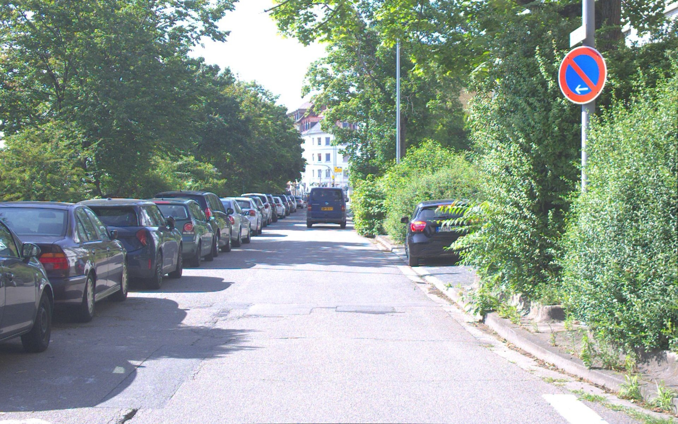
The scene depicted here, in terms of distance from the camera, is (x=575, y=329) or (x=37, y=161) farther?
(x=37, y=161)

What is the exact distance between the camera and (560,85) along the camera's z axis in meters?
13.3

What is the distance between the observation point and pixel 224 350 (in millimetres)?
12081

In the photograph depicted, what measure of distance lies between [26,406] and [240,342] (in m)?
4.24

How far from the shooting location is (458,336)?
532 inches

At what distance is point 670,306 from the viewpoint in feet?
31.2

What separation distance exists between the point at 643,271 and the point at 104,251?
7172 millimetres

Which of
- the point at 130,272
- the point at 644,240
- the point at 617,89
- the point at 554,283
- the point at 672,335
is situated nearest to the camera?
the point at 672,335

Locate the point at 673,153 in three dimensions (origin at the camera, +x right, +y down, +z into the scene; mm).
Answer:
(3002, -484, 10801)

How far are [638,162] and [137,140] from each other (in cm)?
2319

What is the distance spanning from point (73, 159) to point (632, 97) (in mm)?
18365

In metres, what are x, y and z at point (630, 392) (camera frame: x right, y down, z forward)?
(2.18, 1.36, 8.99)

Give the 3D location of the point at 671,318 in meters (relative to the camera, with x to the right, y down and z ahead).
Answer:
(2.63, 0.86, 9.49)

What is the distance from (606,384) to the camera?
962cm

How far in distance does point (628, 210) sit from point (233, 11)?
891 inches

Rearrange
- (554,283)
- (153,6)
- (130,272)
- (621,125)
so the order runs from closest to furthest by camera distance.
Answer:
(621,125) → (554,283) → (130,272) → (153,6)

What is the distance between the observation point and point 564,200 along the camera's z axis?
44.1 feet

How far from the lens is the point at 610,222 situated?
10878mm

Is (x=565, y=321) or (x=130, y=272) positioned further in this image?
(x=130, y=272)

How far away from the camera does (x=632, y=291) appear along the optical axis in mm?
10017

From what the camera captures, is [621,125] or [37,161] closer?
[621,125]

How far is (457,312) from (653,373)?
6.69 metres

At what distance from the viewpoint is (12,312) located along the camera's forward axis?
10055 millimetres
